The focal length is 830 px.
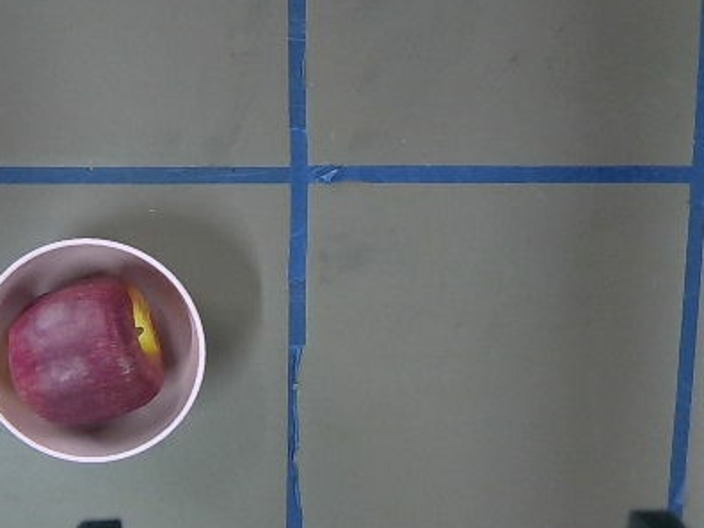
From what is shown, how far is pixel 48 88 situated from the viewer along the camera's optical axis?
0.450 metres

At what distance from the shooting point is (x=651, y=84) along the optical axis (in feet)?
1.579

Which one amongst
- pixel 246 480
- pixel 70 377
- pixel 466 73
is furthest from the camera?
pixel 246 480

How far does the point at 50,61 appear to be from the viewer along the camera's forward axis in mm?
447

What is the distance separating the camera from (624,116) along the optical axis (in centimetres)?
48.3

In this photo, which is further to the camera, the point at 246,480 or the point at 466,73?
the point at 246,480

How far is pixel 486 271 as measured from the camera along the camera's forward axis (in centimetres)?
49.0

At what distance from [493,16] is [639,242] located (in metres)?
0.158

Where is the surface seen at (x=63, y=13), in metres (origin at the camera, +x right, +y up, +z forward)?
(-0.159, 0.138, 0.443)

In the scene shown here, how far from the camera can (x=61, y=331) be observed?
0.421 meters

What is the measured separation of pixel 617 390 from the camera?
1.676ft

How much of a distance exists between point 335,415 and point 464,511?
10.1 centimetres

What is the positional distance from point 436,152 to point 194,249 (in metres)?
0.150

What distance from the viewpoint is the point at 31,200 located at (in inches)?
18.11

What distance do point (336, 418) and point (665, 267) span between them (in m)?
0.215

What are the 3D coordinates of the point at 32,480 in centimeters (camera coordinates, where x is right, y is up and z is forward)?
(-19.1, -13.0, 48.8)

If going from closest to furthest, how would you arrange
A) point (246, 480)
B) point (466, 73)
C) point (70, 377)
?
point (70, 377) → point (466, 73) → point (246, 480)

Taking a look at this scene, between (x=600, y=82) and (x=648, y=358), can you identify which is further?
(x=648, y=358)

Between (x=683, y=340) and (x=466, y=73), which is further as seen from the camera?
(x=683, y=340)

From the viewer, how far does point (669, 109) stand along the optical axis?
485mm

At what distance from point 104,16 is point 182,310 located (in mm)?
168

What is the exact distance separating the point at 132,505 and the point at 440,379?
0.200m

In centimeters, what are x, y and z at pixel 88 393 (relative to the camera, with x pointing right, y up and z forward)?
(-13.7, -6.8, 42.5)
